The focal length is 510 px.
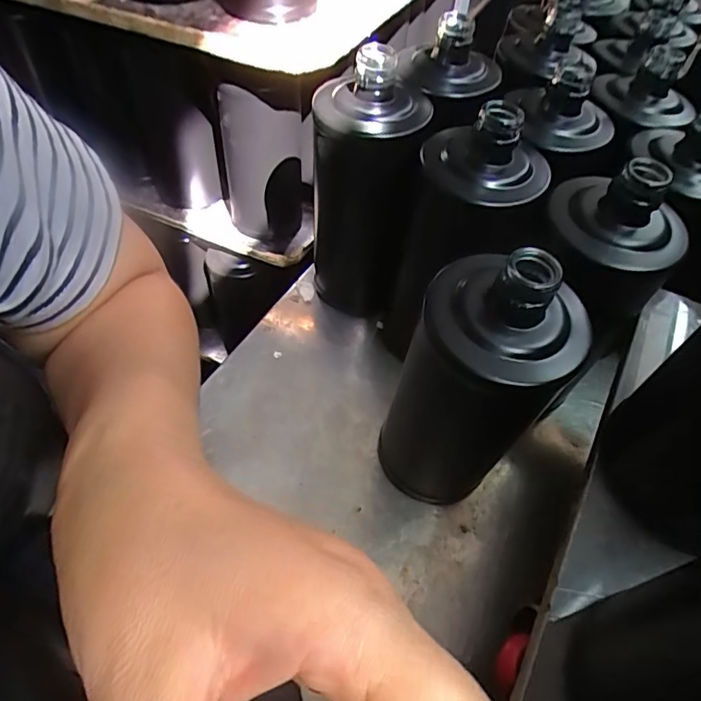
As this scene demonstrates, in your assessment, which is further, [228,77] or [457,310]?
[228,77]

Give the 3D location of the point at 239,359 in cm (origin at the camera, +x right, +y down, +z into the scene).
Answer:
(-9.3, 0.7, 42.6)

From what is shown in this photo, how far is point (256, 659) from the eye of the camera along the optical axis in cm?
10.6

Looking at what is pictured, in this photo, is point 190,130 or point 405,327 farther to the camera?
point 190,130

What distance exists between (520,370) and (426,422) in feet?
0.32

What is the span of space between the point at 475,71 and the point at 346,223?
13.4 cm

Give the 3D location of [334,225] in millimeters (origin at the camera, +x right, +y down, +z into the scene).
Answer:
(-12, -98, 403)

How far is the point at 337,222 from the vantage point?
39.9 centimetres

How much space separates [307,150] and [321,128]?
0.19 metres

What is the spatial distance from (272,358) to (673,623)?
33.0 cm

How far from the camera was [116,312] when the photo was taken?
251 mm

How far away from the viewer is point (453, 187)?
0.30 m

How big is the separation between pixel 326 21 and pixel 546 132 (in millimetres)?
255

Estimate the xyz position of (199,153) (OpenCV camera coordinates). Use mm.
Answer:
(-167, -217, 563)

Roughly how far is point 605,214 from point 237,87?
12.90 inches

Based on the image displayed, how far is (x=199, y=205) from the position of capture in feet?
2.04

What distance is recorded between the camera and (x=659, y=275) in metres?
0.28

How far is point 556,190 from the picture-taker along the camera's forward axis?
297mm

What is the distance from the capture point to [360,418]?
1.338ft

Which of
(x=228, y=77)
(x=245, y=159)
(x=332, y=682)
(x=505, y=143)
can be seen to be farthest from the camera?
(x=245, y=159)

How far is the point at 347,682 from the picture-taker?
0.330 ft

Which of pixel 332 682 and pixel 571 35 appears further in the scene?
pixel 571 35

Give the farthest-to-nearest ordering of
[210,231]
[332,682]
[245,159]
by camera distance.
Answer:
1. [210,231]
2. [245,159]
3. [332,682]
